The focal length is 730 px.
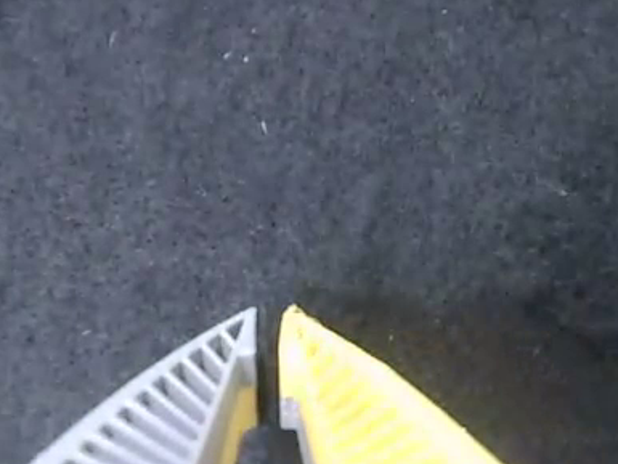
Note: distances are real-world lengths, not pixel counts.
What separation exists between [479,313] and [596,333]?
20mm

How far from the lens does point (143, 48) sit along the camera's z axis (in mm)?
138

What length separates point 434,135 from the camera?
0.128 m

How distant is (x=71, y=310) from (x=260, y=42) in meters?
0.062

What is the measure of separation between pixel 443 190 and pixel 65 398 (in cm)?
7.9

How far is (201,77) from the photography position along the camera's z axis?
0.134 m

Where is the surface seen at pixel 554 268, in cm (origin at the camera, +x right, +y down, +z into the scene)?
(4.2, 0.6, 12.6)

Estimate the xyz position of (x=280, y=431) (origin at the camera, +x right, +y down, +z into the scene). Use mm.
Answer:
(-5, 35, 129)

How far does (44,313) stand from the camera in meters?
0.138

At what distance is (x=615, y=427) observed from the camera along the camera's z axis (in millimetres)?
124

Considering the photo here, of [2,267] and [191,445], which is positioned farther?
[2,267]

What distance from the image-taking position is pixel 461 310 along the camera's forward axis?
0.126 meters

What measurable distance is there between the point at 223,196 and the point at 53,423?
0.172 feet

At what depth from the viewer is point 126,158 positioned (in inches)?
5.35

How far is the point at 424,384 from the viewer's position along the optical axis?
12.6 cm

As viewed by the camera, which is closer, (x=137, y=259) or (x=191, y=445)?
(x=191, y=445)

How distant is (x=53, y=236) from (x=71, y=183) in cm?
1.1

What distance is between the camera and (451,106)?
128mm

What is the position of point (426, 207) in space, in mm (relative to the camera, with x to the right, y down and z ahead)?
(20, -4, 127)

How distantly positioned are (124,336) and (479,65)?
0.266 ft
